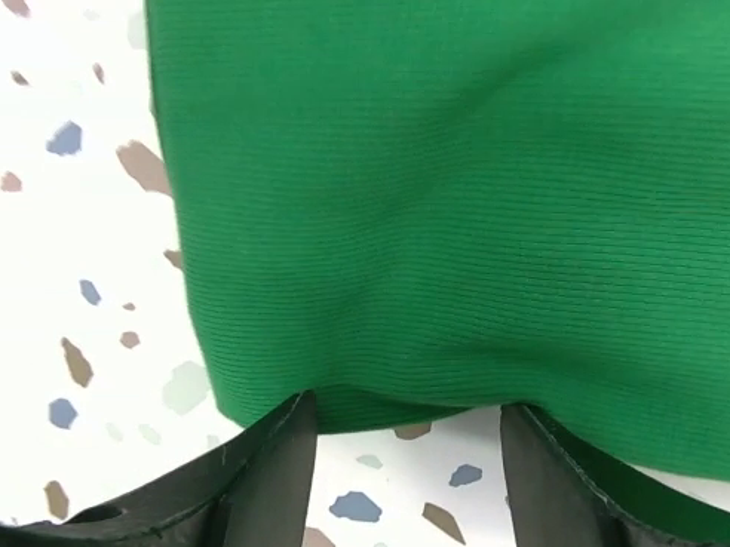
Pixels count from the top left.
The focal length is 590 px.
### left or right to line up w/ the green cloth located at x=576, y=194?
Right.

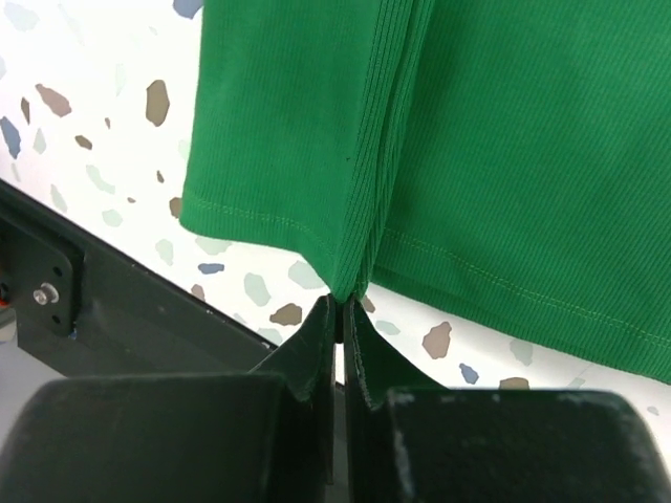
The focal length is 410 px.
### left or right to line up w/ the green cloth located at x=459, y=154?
Right.

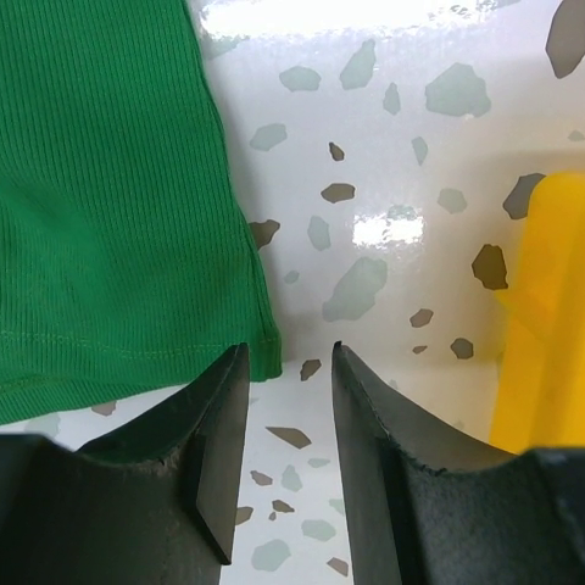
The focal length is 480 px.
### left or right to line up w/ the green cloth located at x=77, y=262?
Left.

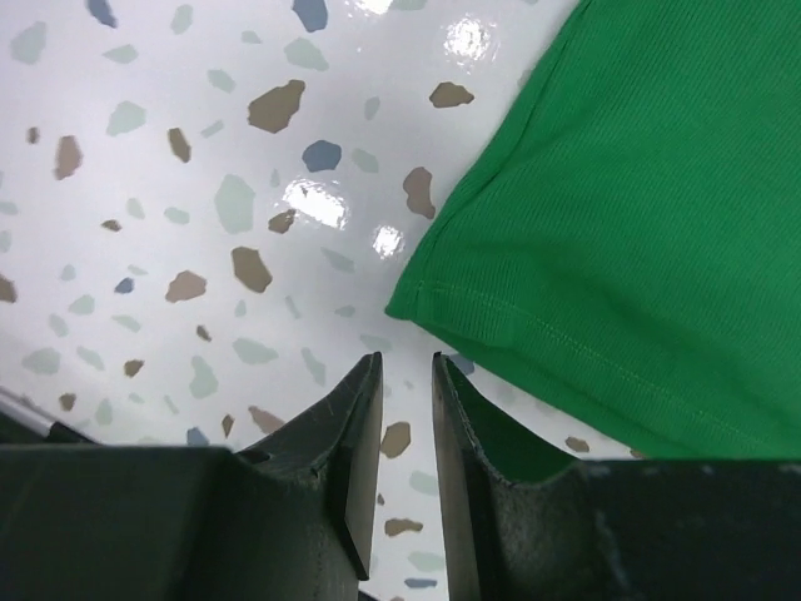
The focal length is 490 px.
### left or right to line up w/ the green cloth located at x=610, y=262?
Right.

